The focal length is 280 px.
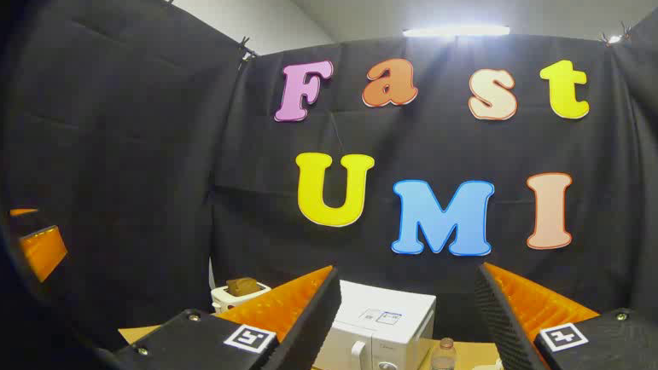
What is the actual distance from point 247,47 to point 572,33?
9.564ft

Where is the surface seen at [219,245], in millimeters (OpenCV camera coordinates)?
(-570, 351, 1282)

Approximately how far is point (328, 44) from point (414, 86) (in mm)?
556

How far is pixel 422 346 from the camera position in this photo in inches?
22.31

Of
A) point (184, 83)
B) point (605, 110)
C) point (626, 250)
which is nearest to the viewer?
point (626, 250)

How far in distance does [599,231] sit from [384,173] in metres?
0.797

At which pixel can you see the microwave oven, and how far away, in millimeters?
(381,341), 472 millimeters

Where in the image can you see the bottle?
[442,362]

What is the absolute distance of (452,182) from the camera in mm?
830

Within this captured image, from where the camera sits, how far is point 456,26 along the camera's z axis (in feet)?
6.942

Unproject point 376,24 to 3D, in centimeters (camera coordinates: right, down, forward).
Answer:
(41.1, -201.0, 251.1)

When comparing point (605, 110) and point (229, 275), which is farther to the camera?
point (229, 275)

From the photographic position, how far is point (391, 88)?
98.1cm

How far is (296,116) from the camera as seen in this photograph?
1161 mm

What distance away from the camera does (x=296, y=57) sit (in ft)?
4.100

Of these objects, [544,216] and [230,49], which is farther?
[230,49]

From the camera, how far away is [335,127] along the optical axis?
1.068 m

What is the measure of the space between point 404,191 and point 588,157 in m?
0.674

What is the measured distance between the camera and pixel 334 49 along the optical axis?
1.164 m
